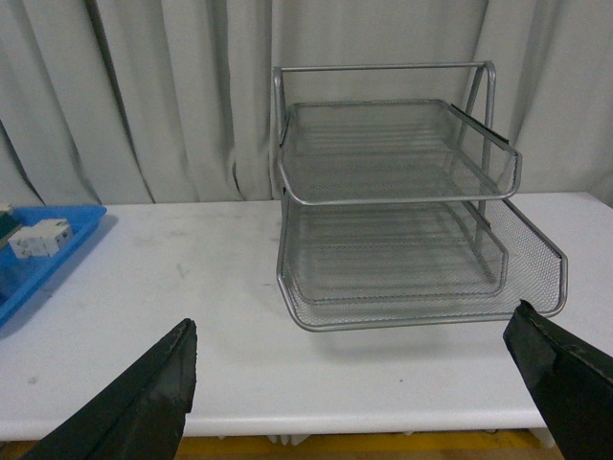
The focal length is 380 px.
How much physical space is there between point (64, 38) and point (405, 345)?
2.119 ft

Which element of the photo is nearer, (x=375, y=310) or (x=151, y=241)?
(x=375, y=310)

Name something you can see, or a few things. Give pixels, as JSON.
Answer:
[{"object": "rack", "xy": [393, 192]}]

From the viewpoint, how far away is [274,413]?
1.213ft

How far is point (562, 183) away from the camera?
741 mm

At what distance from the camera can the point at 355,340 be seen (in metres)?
0.446

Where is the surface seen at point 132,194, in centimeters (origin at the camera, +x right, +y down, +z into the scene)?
(-34.1, -7.9, 74.1)

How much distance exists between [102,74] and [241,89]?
0.738 feet

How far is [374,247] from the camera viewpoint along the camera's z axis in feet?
1.995

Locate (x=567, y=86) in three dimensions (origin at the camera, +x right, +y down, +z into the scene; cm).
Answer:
(42.9, -24.4, 62.2)

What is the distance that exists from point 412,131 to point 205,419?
0.558 m

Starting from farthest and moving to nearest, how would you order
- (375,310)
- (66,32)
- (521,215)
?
(66,32), (521,215), (375,310)

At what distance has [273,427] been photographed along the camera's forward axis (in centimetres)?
36.5

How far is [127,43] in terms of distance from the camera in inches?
22.92

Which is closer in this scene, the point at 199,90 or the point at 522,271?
the point at 522,271

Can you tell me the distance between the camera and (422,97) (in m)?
0.647

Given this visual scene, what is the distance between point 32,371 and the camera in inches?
16.44

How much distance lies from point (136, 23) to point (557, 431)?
68.0 cm
